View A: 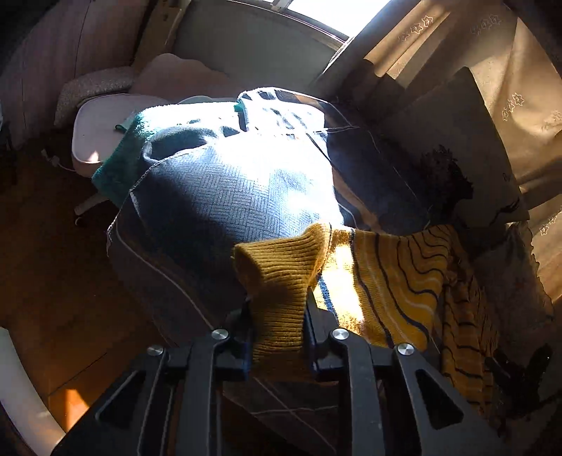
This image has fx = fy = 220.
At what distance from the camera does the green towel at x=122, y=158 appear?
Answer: About 150 mm from the camera.
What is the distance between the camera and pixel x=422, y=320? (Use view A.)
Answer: Looks like 145 mm.
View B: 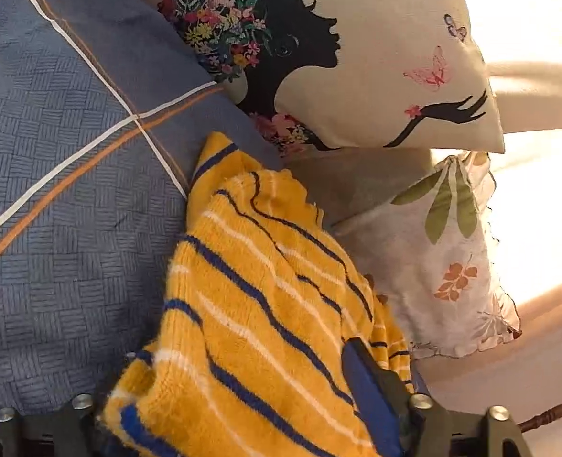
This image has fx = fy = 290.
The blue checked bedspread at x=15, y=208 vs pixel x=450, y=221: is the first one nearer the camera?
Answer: yes
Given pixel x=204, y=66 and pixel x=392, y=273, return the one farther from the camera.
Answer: Pixel x=392, y=273.
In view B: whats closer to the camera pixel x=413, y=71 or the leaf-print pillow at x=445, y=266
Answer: Looks like pixel x=413, y=71.
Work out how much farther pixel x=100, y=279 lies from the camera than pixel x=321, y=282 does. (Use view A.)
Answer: 431 mm farther.
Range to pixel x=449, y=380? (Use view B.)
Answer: Maybe 674 mm.
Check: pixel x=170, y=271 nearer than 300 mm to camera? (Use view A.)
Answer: yes
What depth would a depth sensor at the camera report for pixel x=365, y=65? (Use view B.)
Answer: 199 mm.
